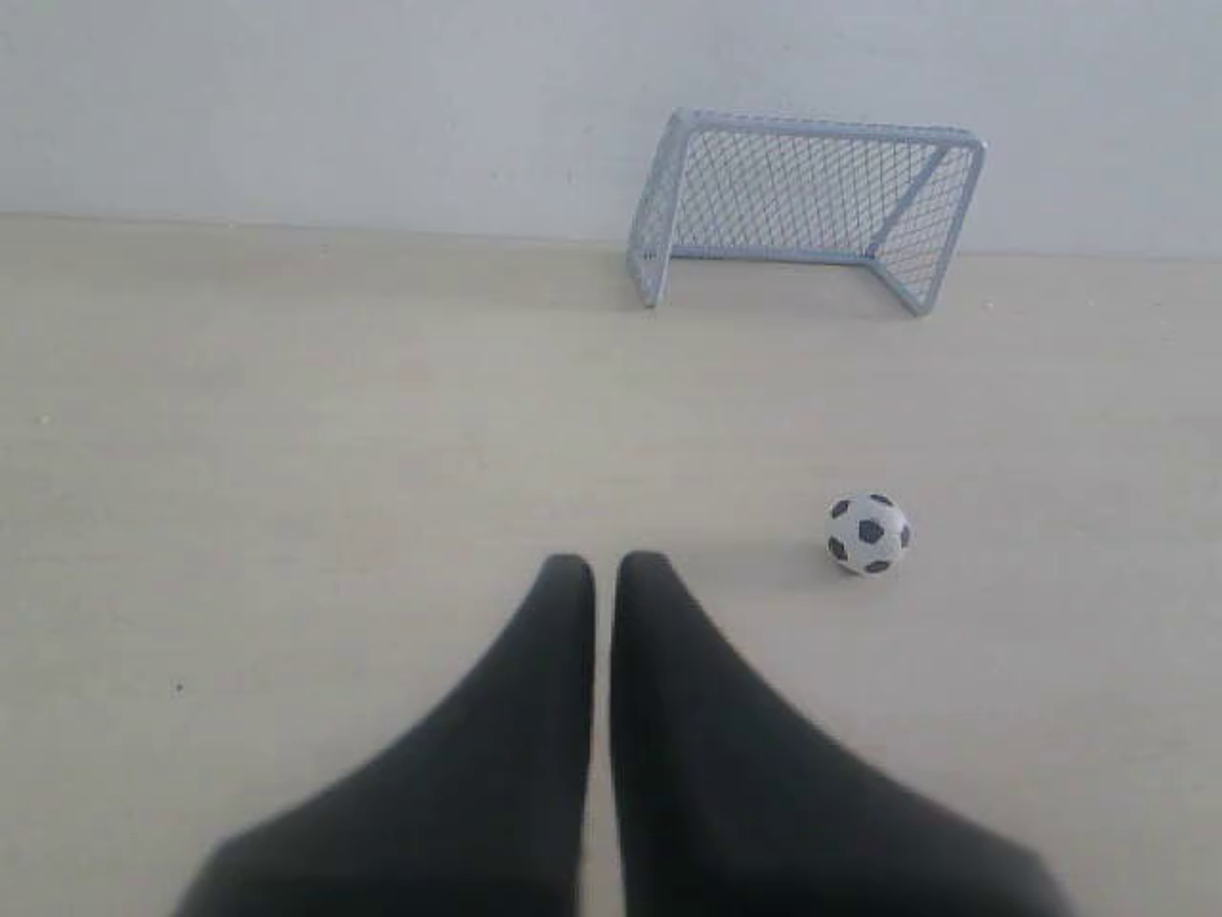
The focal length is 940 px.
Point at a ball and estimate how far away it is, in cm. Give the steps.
Pixel: (867, 526)
Opposite edges: (827, 533), (911, 533)
Size in pixels = 911 - 827 = 84 px
True size ≈ 3.5 cm
Depth = focal length * true size / size in pixels = 940 * 3.5 / 84 = 39.2 cm
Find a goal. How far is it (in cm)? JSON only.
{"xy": [766, 190], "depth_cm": 67.4}
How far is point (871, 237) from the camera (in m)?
0.707
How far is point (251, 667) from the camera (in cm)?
33.7
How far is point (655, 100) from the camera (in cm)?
64.2
